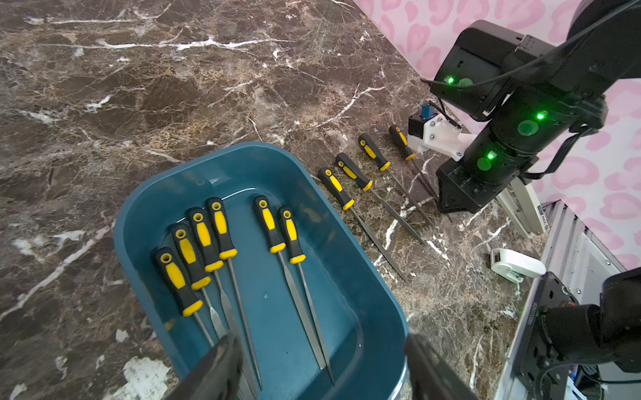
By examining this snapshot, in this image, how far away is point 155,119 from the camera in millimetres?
297

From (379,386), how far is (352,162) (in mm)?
243

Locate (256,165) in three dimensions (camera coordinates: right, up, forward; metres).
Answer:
(-0.067, 0.034, 0.269)

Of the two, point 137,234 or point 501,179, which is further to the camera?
point 501,179

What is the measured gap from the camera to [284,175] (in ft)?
0.895

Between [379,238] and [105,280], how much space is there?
292mm

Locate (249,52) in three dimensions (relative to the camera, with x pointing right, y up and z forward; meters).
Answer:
(-0.110, 0.215, 0.398)

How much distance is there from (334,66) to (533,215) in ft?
1.399

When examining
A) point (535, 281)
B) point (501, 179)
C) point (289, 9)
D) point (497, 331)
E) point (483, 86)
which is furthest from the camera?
point (289, 9)

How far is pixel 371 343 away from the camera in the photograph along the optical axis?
0.839 ft

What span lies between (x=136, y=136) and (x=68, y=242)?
11.8 centimetres

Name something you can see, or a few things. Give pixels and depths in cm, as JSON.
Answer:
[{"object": "storage box", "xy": [268, 292], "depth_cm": 25.7}]

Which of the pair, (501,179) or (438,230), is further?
(438,230)

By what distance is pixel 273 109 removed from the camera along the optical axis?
0.367 meters

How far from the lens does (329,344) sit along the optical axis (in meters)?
0.257

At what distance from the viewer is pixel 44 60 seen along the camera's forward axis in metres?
0.280

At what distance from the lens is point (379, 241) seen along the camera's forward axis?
1.107 feet

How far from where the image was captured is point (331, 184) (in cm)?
33.4
